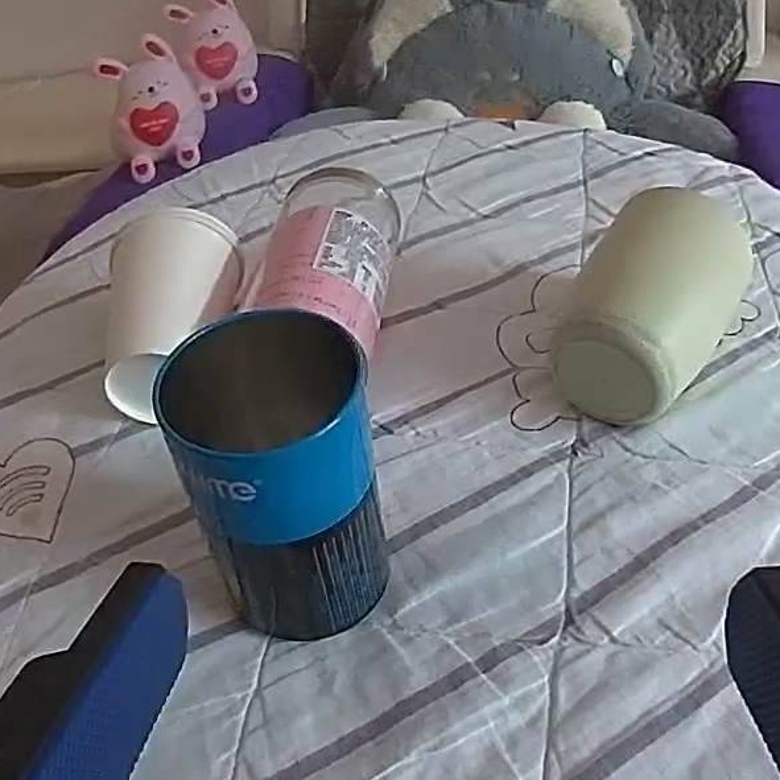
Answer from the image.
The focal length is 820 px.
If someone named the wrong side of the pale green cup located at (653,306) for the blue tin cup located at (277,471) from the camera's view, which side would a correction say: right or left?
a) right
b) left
b
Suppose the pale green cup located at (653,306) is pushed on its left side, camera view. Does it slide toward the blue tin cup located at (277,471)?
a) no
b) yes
a
